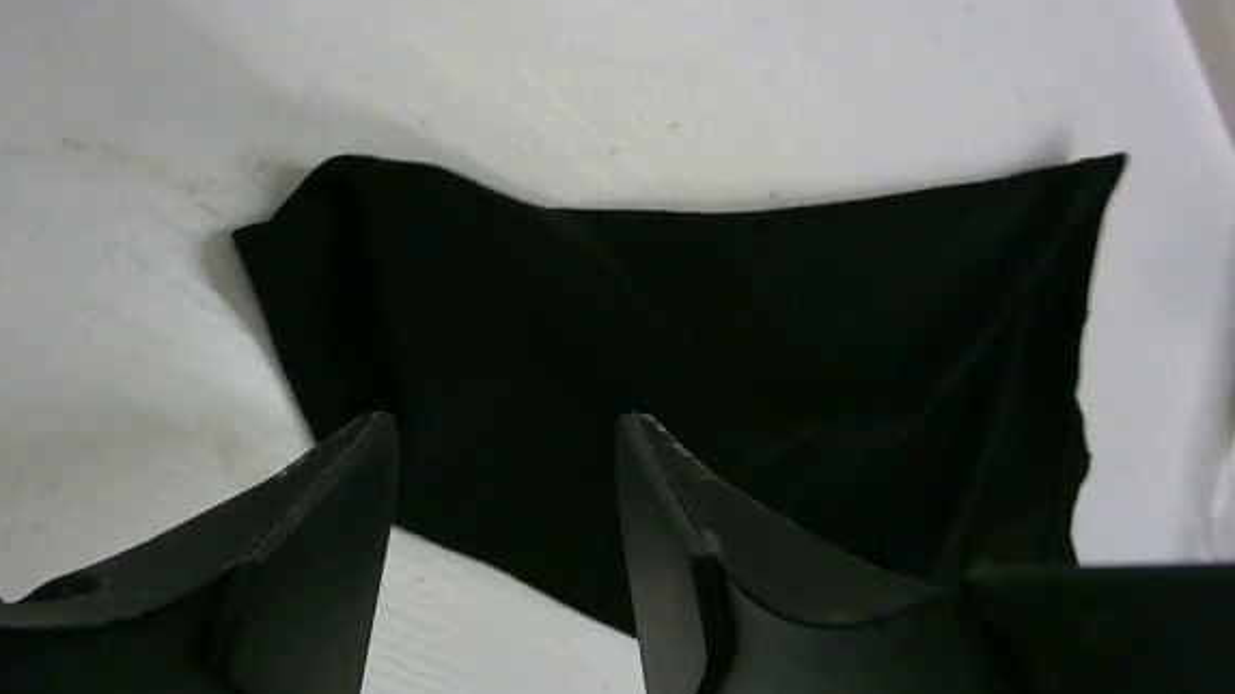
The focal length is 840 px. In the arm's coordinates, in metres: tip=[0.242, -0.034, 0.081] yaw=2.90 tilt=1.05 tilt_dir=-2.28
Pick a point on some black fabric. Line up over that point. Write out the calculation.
Black fabric: pixel (863, 361)
Going straight down, the gripper lands at: (329, 409)
Error right in the picture ≈ 0.217 m
Error up in the picture ≈ 0.008 m
Picture right, in the arm's axes = (cos(yaw), sin(yaw)) = (cos(2.90), sin(2.90)) = (-0.971, 0.239)
Picture up, in the arm's axes = (-sin(yaw), cos(yaw)) = (-0.239, -0.971)
Move = error right × picture right + error up × picture up = 0.217 × (-0.971, 0.239) + 0.008 × (-0.239, -0.971) = (-0.213, 0.044) m
Goal = tip + move = (0.242, -0.034) + (-0.213, 0.044) = (0.029, 0.010) m
Length of the move = √((-0.213)² + 0.044²) = 0.217 m
Lined up already (within 0.02 m)? 0.217 ≥ 0.02, so no
